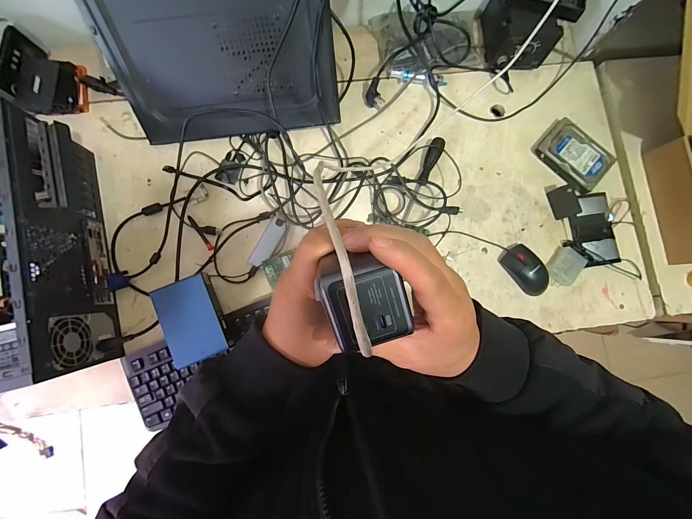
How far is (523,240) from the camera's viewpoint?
0.626 m

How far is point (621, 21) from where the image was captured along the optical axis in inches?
21.78

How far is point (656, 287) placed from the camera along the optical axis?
0.628 m

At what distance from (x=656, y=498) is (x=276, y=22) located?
66.9 centimetres

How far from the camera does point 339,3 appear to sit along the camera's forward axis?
59.3 centimetres

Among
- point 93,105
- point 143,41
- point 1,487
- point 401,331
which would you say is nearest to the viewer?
point 401,331

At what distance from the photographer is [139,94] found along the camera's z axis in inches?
21.17

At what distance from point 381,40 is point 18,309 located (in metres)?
0.777

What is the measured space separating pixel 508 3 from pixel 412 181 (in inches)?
14.56

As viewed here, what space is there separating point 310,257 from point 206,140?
1.693ft

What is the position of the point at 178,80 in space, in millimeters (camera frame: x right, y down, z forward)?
(-301, -321, 535)

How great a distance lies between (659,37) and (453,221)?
1.629 feet

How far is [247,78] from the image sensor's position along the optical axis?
538mm

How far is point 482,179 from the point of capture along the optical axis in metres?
0.631

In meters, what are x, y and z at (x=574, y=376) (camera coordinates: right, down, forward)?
(0.182, 0.093, 0.237)

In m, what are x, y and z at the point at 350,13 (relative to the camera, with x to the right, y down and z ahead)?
(0.009, -0.513, 0.623)

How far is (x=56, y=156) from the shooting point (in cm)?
47.3

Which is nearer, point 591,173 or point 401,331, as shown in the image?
point 401,331

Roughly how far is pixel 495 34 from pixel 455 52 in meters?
0.088

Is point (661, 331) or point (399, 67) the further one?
point (661, 331)

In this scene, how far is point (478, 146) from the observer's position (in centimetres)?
64.2

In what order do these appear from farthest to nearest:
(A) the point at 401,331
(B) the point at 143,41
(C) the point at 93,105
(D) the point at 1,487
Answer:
(D) the point at 1,487 > (C) the point at 93,105 > (B) the point at 143,41 > (A) the point at 401,331

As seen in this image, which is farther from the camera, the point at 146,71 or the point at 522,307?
the point at 522,307
